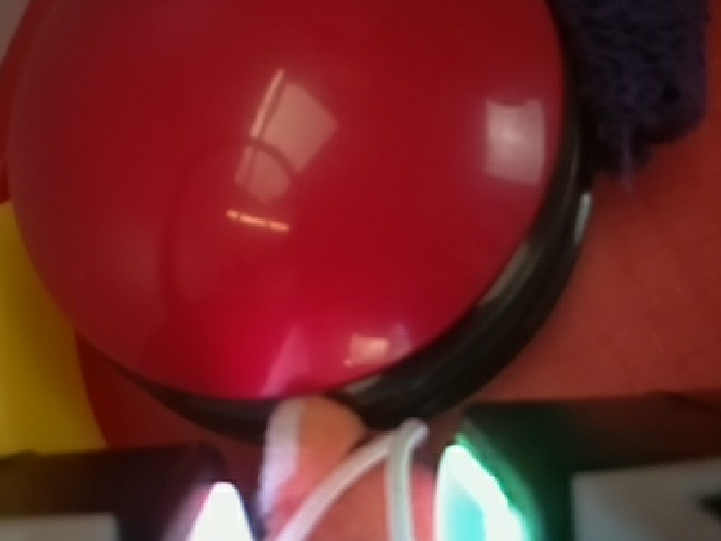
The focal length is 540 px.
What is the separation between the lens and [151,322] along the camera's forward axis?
0.059 m

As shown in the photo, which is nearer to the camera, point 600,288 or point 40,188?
point 40,188

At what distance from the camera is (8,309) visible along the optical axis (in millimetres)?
76

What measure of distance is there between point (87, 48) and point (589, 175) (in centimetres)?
6.5

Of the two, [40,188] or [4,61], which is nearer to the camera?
[40,188]

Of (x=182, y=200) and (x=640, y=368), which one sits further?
(x=640, y=368)

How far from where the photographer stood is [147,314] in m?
0.059

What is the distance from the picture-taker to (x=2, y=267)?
76 mm

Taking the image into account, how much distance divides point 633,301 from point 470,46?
5.1cm

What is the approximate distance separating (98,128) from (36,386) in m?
0.042

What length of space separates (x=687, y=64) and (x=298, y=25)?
4.8 cm

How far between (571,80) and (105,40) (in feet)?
0.181

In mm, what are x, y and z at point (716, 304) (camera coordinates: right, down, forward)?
(56, 5, 84)

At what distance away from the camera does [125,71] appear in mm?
61

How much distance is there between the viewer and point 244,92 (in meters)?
0.058

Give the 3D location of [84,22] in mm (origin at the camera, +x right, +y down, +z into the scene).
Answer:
(-34, -31, 64)

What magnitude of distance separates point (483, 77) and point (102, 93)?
0.043 meters

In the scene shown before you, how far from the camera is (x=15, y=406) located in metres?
0.074

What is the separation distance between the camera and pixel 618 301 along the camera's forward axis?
8.6 cm

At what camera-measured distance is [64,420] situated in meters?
0.079

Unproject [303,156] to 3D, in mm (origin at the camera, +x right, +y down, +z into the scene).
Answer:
(-6, -12, 57)
